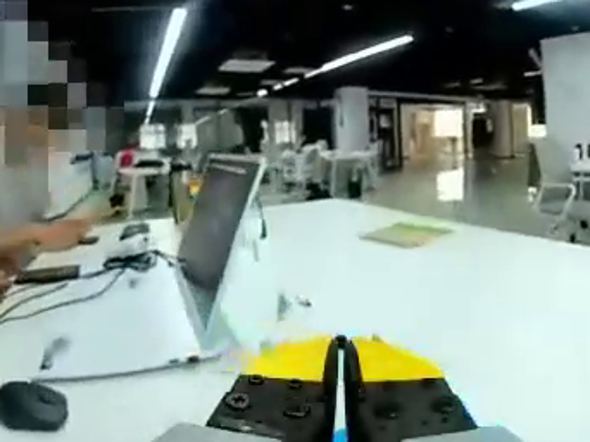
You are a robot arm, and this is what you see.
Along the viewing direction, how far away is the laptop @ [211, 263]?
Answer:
about 0.47 m
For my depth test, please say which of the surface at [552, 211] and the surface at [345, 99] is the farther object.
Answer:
the surface at [345, 99]
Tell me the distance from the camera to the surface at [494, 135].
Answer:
about 4.01 m
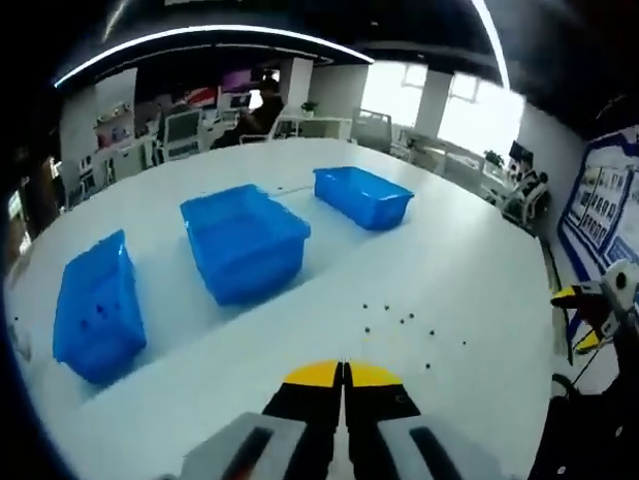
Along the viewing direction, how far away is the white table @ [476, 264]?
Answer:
about 0.31 m
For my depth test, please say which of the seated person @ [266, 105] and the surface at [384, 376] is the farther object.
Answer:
the seated person @ [266, 105]
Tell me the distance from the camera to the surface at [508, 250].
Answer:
about 0.38 m
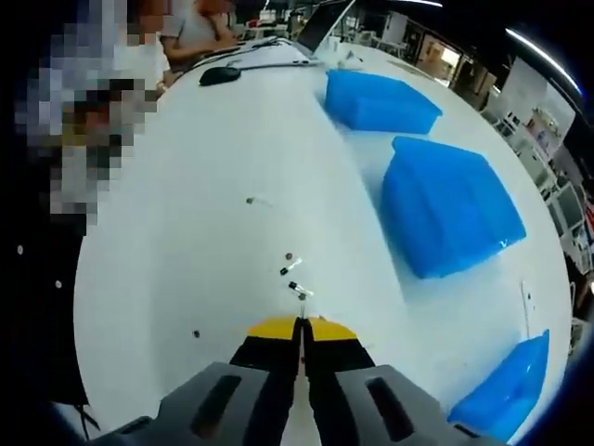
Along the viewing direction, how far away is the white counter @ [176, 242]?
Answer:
about 0.14 m
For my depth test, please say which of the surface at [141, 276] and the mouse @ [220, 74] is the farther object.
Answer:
the mouse @ [220, 74]
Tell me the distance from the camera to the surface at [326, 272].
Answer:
about 0.14 m
